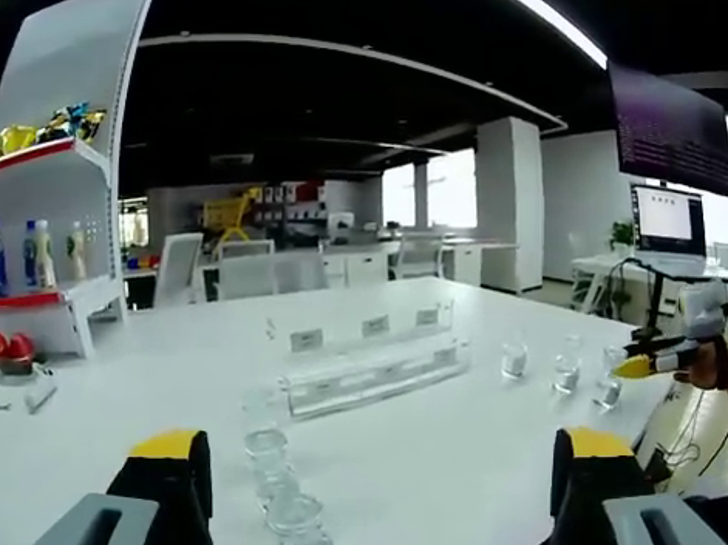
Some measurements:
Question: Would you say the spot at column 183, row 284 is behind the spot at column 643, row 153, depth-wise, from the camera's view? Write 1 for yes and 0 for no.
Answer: 1

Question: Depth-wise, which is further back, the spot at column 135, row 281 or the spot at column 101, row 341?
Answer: the spot at column 135, row 281

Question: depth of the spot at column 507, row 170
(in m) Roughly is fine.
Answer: approximately 4.2 metres

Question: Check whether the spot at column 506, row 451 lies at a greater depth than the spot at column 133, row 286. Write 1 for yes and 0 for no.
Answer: 0

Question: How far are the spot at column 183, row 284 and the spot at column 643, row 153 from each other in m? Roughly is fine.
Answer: approximately 2.1 metres

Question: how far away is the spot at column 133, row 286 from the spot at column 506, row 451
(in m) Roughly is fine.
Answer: approximately 3.0 metres

